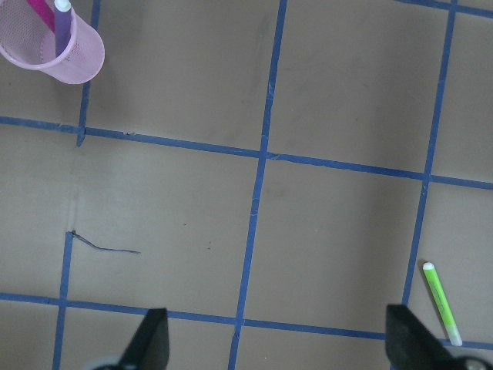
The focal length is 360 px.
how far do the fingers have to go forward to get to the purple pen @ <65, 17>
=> 0.228m
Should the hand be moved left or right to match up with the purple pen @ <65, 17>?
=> left
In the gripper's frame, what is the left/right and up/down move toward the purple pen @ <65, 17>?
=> 0.199m left and 0.205m up
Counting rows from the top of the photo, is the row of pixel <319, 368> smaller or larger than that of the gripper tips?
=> larger
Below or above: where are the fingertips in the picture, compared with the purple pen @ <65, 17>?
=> below
